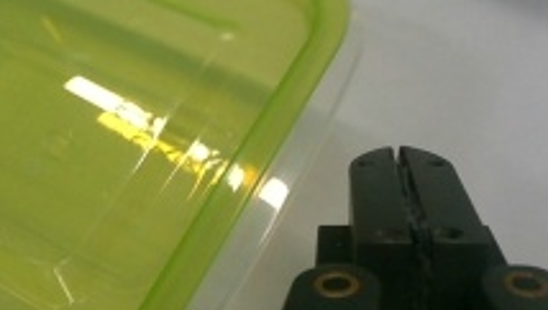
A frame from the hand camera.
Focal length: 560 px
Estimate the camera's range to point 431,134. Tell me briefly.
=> I'd say 0.161 m.
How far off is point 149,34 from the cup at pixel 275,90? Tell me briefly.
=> I don't see any cup in this image.
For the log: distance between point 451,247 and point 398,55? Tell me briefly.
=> Straight line: 0.110 m.
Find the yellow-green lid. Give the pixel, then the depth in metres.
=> 37,149, 0.177 m
